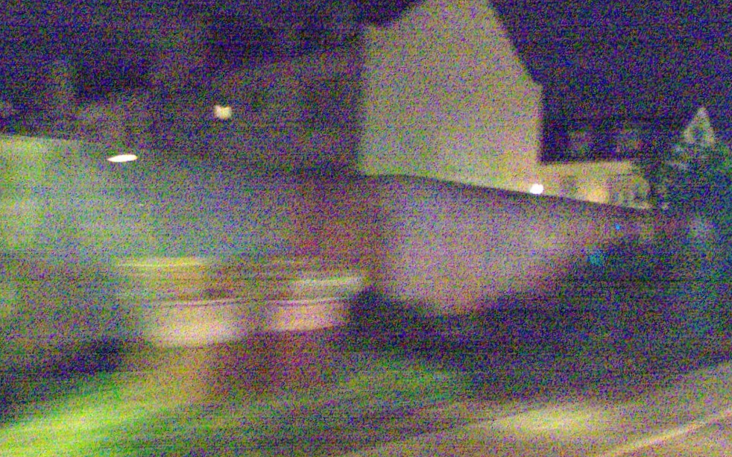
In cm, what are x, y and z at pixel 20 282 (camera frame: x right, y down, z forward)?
(-249, 37, 515)

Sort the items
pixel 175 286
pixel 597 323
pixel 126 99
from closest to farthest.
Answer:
1. pixel 175 286
2. pixel 597 323
3. pixel 126 99

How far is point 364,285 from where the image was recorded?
23.7 feet

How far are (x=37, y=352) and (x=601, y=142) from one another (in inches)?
1636

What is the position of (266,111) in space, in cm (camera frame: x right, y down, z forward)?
(-344, -386, 2519)

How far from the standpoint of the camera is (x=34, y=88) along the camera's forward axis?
41193mm

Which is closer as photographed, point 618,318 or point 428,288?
point 428,288

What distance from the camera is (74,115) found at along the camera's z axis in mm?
34767

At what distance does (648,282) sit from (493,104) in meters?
18.5

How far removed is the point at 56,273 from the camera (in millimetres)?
5214

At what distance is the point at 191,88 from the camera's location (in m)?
27.9

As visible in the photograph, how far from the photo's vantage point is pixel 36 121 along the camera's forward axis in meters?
37.9

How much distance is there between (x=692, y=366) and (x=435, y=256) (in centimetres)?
324

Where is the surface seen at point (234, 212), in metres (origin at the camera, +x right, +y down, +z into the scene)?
(-1.16, -0.13, 6.43)

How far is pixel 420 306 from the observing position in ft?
23.0

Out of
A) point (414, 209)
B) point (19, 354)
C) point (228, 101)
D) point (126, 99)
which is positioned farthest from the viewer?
point (126, 99)

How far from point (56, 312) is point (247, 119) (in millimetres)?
21241

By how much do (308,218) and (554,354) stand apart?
9.08 ft

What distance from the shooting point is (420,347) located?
670cm

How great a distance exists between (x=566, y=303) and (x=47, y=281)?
17.9ft

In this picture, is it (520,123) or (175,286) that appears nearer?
(175,286)

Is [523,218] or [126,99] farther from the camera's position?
[126,99]

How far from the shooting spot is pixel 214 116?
2721 centimetres
